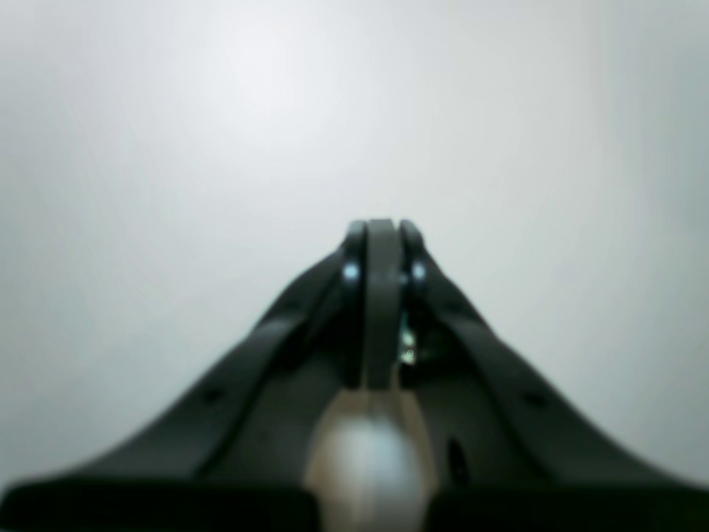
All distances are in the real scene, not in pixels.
Q1. What's the spatial distance between point (119, 250) and point (179, 227)? No need to be exact. Spell it out.
A1. Nineteen millimetres.

Q2. Point (509, 134) is how far from the camera? No need to be exact. Spell it out.
A2. One hundred thirty-three millimetres.

Q3. depth of point (34, 440)
No need to be exact. Spell it out.
A3. One hundred twenty-two millimetres.

Q4. Check whether the distance from the camera to point (556, 302) exceeds 54 millimetres. True or false?
A4. True.

